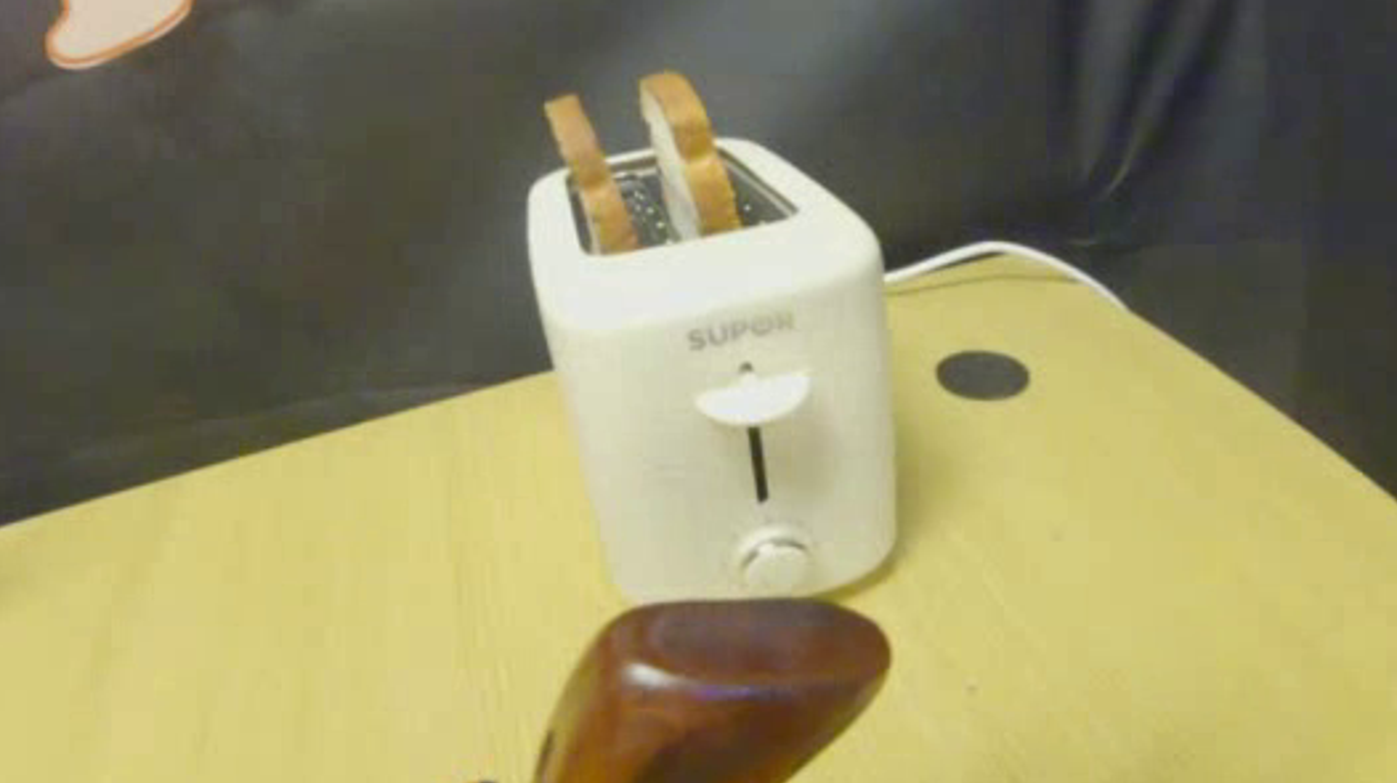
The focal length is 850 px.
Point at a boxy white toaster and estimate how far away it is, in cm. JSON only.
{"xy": [715, 325], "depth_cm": 26.8}
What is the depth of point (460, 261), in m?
0.632
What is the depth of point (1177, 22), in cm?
47.8
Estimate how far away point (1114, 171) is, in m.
0.559
